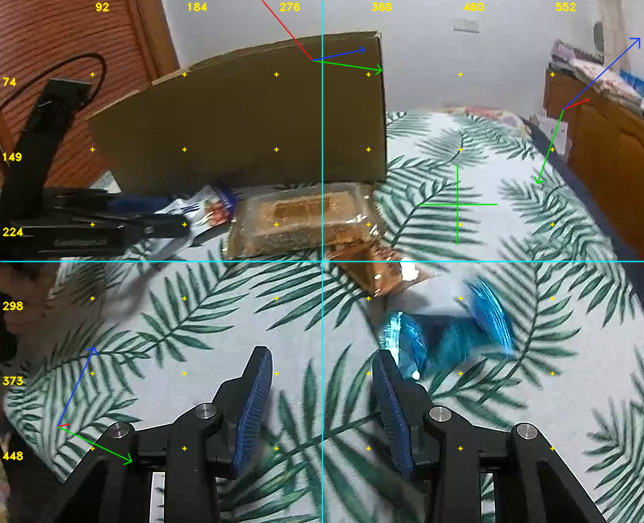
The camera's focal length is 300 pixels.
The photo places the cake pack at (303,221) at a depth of 19.2 cm.
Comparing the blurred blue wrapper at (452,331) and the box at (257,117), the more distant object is the box.
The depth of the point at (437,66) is 154.1 cm.
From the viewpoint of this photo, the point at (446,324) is 13.7 cm away.
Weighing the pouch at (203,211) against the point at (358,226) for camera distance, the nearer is the point at (358,226).
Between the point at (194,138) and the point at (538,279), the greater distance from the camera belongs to the point at (194,138).
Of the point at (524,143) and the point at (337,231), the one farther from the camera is the point at (524,143).
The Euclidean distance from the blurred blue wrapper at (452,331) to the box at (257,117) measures 20.7 cm.
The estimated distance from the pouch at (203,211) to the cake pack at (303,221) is 9.6 cm.
